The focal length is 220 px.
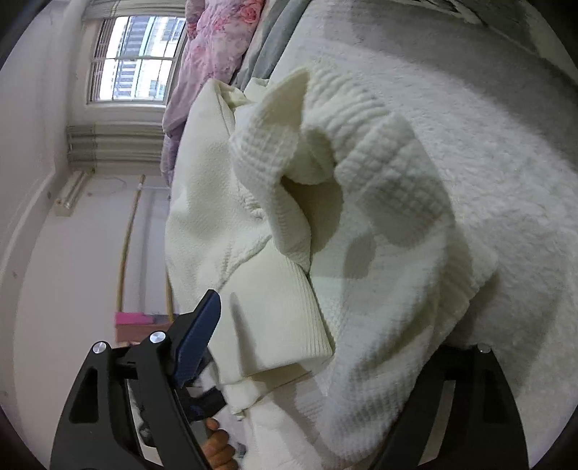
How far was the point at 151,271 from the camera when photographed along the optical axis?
1.985 meters

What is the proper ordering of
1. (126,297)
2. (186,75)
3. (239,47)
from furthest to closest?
(126,297), (186,75), (239,47)

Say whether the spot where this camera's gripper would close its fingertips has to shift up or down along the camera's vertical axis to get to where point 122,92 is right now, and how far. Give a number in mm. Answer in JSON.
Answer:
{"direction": "up", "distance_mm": 2107}

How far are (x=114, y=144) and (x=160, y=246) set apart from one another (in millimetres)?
1817

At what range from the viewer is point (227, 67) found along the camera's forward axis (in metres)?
0.470

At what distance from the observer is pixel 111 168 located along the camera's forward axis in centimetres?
258.0

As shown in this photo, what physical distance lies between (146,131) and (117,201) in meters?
1.043

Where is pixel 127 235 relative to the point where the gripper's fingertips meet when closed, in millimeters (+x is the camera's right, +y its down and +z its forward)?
(-1546, -60, 1662)

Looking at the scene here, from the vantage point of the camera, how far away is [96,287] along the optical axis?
156.6cm

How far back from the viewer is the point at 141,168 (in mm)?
2792

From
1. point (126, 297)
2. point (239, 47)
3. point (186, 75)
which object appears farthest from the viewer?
point (126, 297)

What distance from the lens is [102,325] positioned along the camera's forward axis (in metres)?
1.375

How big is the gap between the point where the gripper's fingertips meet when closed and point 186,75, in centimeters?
83.4

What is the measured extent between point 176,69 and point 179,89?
8.115 feet

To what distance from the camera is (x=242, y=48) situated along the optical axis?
41.5 cm

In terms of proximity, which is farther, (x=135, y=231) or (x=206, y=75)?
(x=135, y=231)

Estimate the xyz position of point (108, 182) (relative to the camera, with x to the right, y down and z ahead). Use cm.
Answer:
(-266.7, -84.6, 252.3)

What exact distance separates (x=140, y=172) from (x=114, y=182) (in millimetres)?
461

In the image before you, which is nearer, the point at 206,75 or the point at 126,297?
the point at 206,75

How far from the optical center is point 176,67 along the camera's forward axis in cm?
205.0

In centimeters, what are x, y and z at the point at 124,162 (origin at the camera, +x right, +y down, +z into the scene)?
(-245.6, -114.1, 261.2)

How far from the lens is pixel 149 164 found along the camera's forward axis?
2796 mm

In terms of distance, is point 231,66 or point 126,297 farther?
point 126,297

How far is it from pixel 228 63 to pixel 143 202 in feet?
8.796

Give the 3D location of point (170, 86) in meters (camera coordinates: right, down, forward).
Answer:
(-1.564, -2.050, 2.228)

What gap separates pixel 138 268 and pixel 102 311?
613 mm
